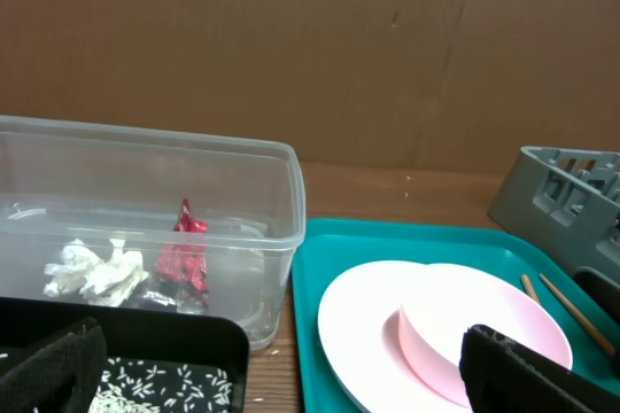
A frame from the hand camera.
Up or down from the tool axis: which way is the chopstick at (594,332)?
down

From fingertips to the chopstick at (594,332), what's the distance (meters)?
about 0.390m

